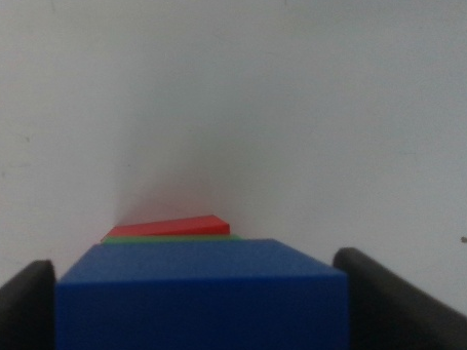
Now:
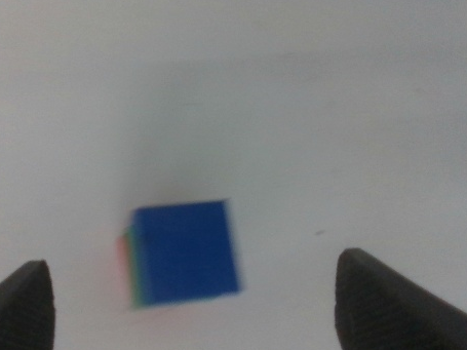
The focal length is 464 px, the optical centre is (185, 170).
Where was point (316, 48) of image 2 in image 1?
out of view
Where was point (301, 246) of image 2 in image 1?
[433, 244]
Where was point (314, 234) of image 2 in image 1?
[459, 226]
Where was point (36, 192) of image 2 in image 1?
[3, 120]
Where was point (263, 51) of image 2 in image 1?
out of view
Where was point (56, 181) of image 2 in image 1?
[37, 104]
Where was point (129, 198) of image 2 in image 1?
[155, 142]
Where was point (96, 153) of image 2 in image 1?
[106, 61]
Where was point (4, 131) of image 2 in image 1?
out of view
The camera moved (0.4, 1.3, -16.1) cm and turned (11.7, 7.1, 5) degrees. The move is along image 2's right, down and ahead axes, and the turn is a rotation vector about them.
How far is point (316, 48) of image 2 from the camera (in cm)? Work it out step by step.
In image 1: out of view, so can't triangulate
Depth: about 47.3 cm
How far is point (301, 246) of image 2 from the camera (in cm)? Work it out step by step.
In image 1: (433, 244)
Lens distortion: small
With the camera's turn undone = (433, 244) rotated by (-11.7, -7.1, -5) degrees = (383, 319)
Disparity in x = 383 - 301 = 82 px
Pixels from centre = 383 - 185 = 198 px
Depth = (focal length * move right - pixels from centre * move ahead) / disparity = (464 * 0.4 - 198 * (-16.1)) / 82 = (185.6 - (-3187.8)) / 82 = 3373.4 / 82 = 41.1 cm
